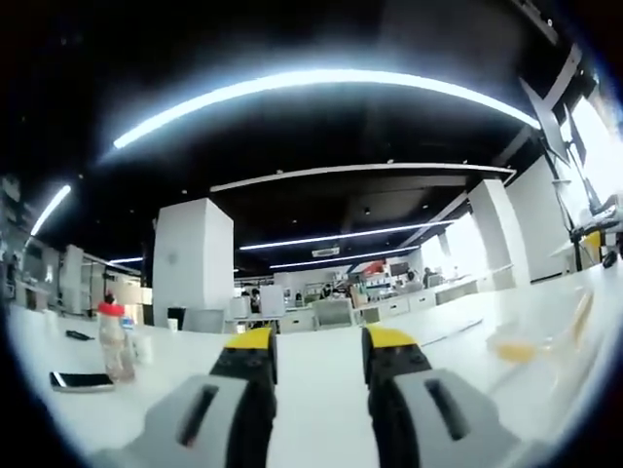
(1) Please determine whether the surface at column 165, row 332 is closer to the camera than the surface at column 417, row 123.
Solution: yep
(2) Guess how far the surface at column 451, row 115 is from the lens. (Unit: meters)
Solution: 2.09 m
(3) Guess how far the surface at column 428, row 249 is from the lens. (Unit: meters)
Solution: 5.36 m
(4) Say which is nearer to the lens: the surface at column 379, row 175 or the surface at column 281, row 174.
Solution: the surface at column 281, row 174
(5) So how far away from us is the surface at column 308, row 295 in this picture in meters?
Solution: 4.87 m
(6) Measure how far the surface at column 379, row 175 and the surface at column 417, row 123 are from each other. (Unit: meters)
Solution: 1.16 m
